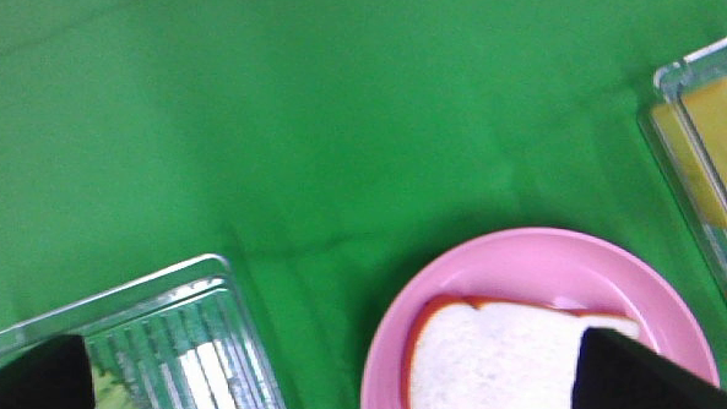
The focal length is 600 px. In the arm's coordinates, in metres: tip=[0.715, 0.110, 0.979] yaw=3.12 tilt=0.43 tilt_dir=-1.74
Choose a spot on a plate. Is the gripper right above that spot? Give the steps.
Plate: at (562, 268)
Where the gripper would land: (295, 292)
Error right in the image ≈ 0.161 m
Error up in the image ≈ 0.016 m
Image right, in the arm's axes = (cos(yaw), sin(yaw)) = (cos(3.12), sin(3.12)) = (-1.000, 0.022)
Image up, in the arm's axes = (-sin(yaw), cos(yaw)) = (-0.022, -1.000)
Move = error right × image right + error up × image up = 0.161 × (-1.000, 0.022) + 0.016 × (-0.022, -1.000) = (-0.161, -0.012) m
New position = tip + move = (0.715, 0.110) + (-0.161, -0.012) = (0.554, 0.098) m
Length of the move = √((-0.161)² + (-0.012)²) = 0.161 m
Lined up (within 0.02 m)? 0.161 ≥ 0.02, so no
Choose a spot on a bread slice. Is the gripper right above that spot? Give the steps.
Bread slice: at (491, 364)
Where the gripper would land: (295, 292)
Error right in the image ≈ 0.112 m
Error up in the image ≈ -0.039 m
Image right, in the arm's axes = (cos(yaw), sin(yaw)) = (cos(3.12), sin(3.12)) = (-1.000, 0.022)
Image up, in the arm's axes = (-sin(yaw), cos(yaw)) = (-0.022, -1.000)
Move = error right × image right + error up × image up = 0.112 × (-1.000, 0.022) + (-0.039) × (-0.022, -1.000) = (-0.111, 0.041) m
New position = tip + move = (0.715, 0.110) + (-0.111, 0.041) = (0.604, 0.151) m
Length of the move = √((-0.111)² + 0.041²) = 0.118 m
Lined up (within 0.02 m)? 0.118 ≥ 0.02, so no
